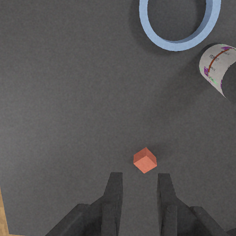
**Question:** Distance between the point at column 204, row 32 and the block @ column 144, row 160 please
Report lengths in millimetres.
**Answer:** 215

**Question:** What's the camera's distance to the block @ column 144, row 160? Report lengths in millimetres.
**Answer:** 327

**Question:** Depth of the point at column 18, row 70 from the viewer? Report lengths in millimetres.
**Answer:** 295

